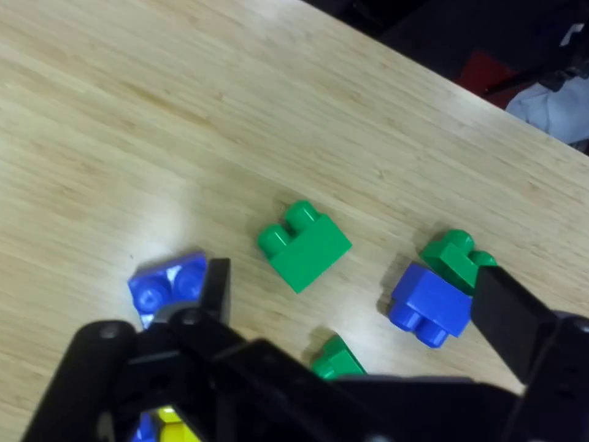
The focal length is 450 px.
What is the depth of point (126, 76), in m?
0.373
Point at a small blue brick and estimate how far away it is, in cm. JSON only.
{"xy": [431, 307], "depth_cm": 39.2}
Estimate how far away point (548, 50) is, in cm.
121.9
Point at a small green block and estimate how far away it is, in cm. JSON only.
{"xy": [338, 364], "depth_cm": 39.0}
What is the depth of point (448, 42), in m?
1.180
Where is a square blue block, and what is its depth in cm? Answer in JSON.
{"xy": [164, 284], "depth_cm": 35.3}
